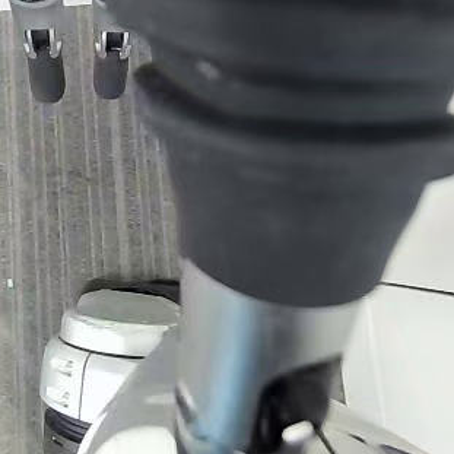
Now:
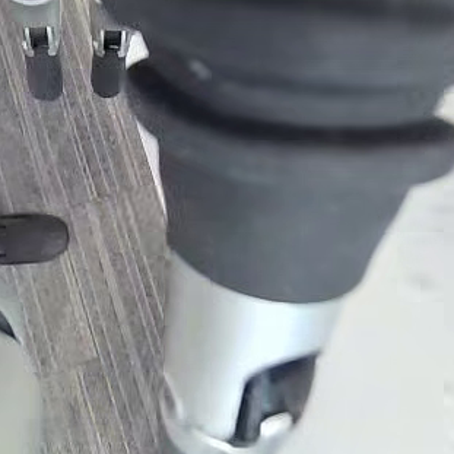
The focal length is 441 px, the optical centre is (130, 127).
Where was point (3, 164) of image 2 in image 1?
[168, 226]
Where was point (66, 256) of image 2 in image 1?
hidden
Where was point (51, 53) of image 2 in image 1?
on the gripper
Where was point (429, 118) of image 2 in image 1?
on the gripper
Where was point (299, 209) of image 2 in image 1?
moved
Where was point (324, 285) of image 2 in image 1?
on the gripper
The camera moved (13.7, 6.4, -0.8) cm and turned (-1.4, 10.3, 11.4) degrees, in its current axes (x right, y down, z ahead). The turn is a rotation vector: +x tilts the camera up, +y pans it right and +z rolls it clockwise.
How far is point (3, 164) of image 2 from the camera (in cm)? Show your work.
In image 1: (168, 226)
Lens distortion: small
Without the rotation = (168, 226) rotated by (1.4, -10.3, -11.4) degrees = (107, 213)
Disparity in x = 107 - 3 = 104 px
Pixels from centre = 107 - 130 = -23 px
Depth = (focal length * move right - pixels from centre * move ahead) / disparity = (441 * 13.7 - (-23) * (-0.8)) / 104 = (6041.7 - 18.4) / 104 = 6023.3 / 104 = 57.9 cm
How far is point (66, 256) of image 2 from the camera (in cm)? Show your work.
In image 1: hidden, so can't triangulate
Estimated depth: about 59.8 cm
